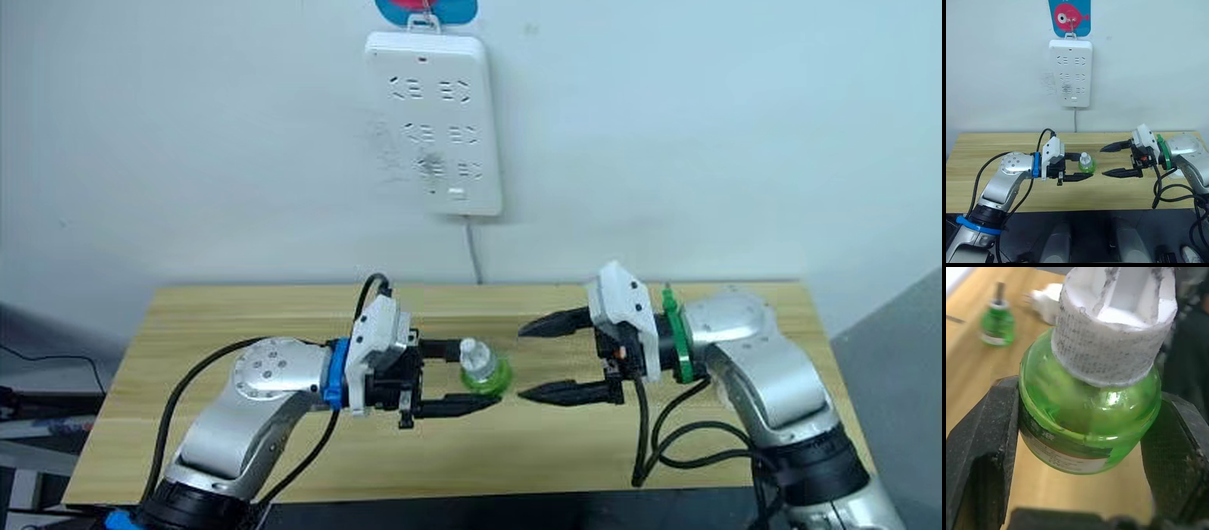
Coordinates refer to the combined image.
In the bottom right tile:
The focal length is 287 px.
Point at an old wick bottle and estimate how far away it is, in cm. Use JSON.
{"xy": [998, 322], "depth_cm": 34.6}
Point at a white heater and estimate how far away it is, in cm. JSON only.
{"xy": [1045, 301], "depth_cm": 41.6}
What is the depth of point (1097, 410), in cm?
6.6
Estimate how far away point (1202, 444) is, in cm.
6.4
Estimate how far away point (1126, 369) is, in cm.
6.1
